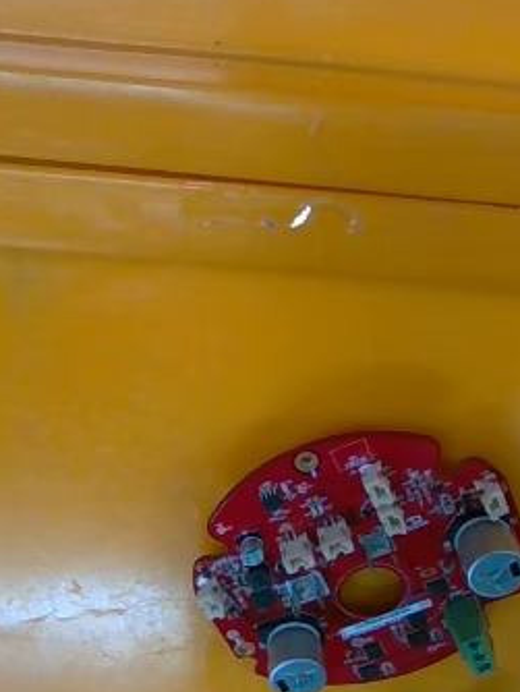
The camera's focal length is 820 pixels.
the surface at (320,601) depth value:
23.4cm
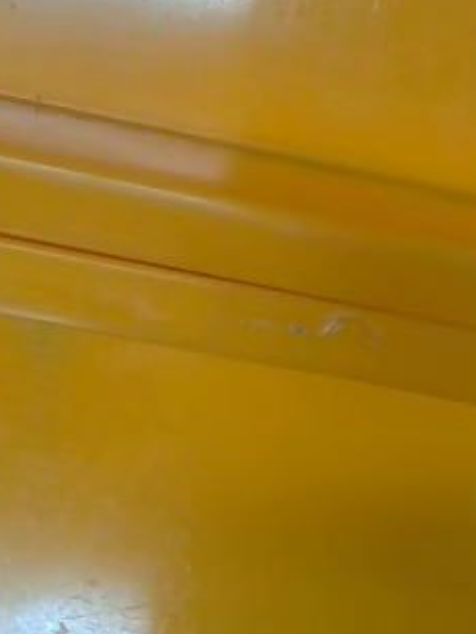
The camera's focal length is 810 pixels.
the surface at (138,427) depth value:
23.0cm
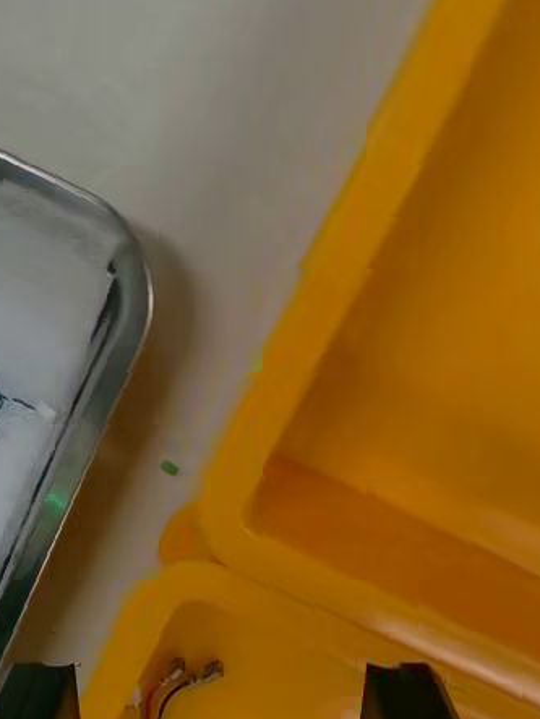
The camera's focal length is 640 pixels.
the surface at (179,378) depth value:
26.1cm
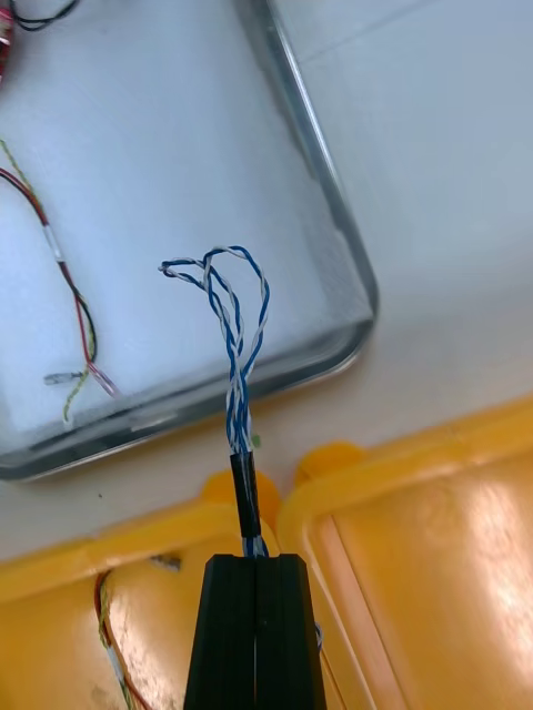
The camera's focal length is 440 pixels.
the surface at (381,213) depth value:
24.2cm
